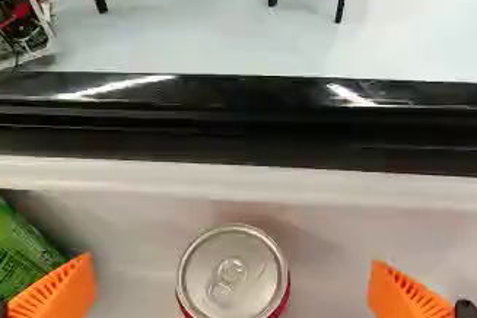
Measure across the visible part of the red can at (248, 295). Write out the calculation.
True size ≈ 5.6 cm
Endpoints: (177, 295), (288, 295)
Size in pixels = 288 − 177 = 111 px
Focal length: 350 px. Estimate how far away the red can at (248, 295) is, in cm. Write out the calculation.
Depth = focal length × true size / size in pixels = 350 × 5.6 / 111 = 17.7 cm
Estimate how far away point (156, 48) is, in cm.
155.0
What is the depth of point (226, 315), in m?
0.17
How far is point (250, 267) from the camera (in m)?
0.18
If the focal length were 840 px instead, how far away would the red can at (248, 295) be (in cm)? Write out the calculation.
Depth = focal length × true size / size in pixels = 840 × 5.6 / 111 = 42.4 cm
